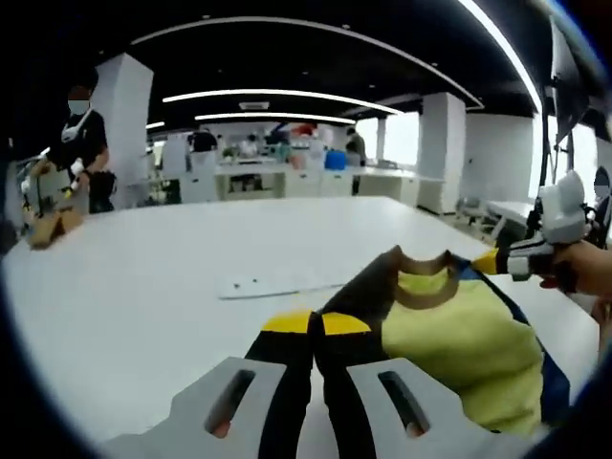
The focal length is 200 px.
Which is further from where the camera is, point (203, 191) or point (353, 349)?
point (203, 191)

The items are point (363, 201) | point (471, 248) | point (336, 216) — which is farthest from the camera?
point (363, 201)

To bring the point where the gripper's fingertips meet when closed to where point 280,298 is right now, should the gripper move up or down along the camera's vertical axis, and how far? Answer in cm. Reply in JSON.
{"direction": "down", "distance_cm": 5.8}

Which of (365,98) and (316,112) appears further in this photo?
(316,112)

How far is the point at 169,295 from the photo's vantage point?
254 millimetres

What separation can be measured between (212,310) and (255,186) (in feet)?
14.677

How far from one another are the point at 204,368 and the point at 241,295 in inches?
5.37

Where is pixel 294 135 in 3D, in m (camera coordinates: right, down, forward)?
(-0.563, -2.493, 5.180)

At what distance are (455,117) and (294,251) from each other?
4249 millimetres

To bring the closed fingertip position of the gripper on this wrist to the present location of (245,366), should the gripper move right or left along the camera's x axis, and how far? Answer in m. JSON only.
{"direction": "left", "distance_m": 0.023}

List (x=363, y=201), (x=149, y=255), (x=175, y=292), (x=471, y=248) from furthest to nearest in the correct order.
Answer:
(x=363, y=201), (x=471, y=248), (x=149, y=255), (x=175, y=292)

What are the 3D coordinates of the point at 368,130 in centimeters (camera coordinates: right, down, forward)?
(159.9, -282.2, 538.9)

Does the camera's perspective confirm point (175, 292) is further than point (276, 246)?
No

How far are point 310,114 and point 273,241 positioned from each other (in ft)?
19.318

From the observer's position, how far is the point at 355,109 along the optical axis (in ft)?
17.084

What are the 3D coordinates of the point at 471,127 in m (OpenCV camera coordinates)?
(3.474, -2.171, 3.068)

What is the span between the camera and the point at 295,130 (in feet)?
17.186

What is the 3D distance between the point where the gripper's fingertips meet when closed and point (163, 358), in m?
0.203

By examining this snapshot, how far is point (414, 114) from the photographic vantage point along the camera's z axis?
3.992 m

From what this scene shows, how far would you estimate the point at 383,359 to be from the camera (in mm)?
62

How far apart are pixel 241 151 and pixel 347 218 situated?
513.6 cm

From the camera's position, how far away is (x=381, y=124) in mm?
5062

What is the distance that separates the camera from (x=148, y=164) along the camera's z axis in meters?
1.816

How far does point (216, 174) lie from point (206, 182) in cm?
14.5

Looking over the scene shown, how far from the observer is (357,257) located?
1.354ft

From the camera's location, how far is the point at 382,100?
423.3 cm

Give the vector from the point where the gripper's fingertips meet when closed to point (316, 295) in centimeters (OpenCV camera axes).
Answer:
(0.5, 5.6, 17.3)
